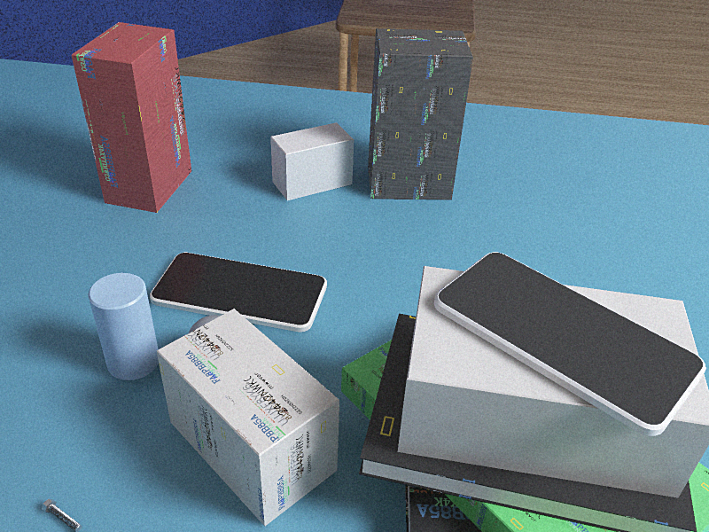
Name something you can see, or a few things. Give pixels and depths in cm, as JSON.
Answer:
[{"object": "box", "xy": [135, 114], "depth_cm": 67.9}]

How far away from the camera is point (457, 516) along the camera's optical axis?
45.5 centimetres

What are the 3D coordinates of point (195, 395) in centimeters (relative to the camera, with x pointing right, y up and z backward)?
(-10.5, -8.6, -46.6)

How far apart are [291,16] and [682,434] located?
126.39 inches

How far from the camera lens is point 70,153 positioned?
838mm

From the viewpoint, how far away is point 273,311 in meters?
0.63

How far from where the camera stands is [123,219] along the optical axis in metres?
0.74

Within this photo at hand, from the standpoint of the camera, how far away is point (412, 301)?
656mm

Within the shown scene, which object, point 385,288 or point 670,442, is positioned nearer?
point 670,442

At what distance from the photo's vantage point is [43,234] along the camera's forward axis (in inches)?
28.13

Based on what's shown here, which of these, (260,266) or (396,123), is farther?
(396,123)

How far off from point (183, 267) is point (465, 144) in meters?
0.41

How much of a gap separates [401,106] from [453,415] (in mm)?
397

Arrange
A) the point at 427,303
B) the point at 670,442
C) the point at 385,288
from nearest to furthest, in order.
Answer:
1. the point at 670,442
2. the point at 427,303
3. the point at 385,288

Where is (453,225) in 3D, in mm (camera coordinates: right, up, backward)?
(106, 43, -753)

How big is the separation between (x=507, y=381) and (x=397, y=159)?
40.4cm

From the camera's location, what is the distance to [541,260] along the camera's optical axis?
71.2cm

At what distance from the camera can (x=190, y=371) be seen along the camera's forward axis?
47.4cm
